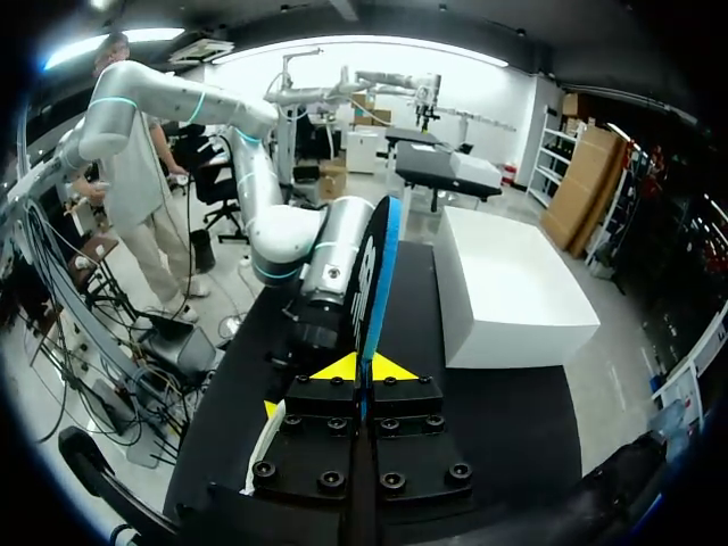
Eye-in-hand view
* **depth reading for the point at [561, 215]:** 2.40 m.
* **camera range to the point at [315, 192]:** 2.27 m.
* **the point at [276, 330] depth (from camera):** 0.43 m.
